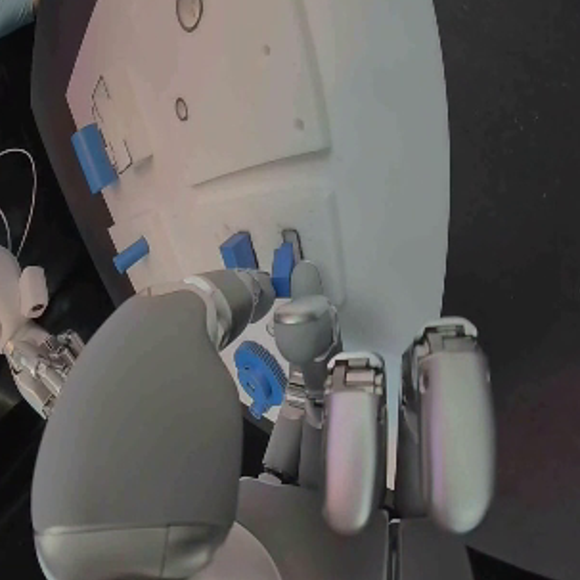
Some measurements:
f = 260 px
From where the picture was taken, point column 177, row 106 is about 0.148 m away.
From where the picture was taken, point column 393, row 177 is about 0.110 m away.
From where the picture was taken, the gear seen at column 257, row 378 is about 0.226 m away.
